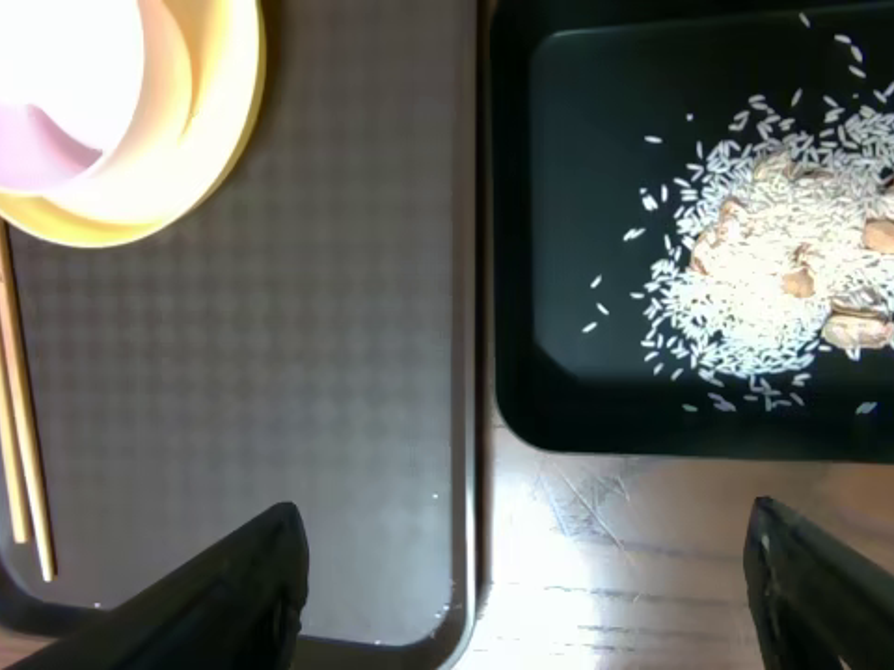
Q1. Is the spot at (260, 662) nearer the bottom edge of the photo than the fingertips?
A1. Yes

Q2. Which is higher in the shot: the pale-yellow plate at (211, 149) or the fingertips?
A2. The pale-yellow plate at (211, 149)

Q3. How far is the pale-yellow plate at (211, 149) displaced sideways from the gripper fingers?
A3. Left 14.8 centimetres

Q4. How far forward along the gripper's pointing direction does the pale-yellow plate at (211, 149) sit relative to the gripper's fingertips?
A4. 22.8 centimetres

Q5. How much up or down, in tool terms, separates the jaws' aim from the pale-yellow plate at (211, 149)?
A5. Up 3.1 centimetres

